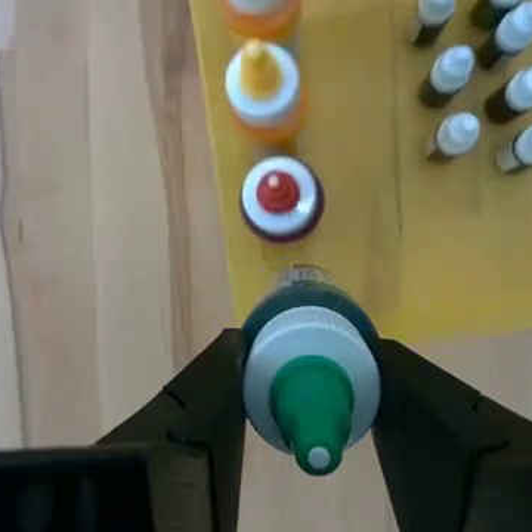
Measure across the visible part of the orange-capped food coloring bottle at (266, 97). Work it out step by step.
Actual size ≈ 2.6 cm
Edges: (231, 104), (302, 91)
Apparent size = √((302 − 231)² + (104 − 91)²) = 72 px
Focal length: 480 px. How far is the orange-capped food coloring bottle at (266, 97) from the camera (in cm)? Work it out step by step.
Depth = focal length × actual size / apparent size = 480 × 2.6 / 72 = 17.3 cm
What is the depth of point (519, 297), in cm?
26.2
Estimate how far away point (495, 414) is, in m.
0.068
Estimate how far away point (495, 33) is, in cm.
23.4
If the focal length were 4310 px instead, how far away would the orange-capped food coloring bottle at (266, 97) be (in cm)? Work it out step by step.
Depth = focal length × actual size / apparent size = 4310 × 2.6 / 72 = 155.6 cm
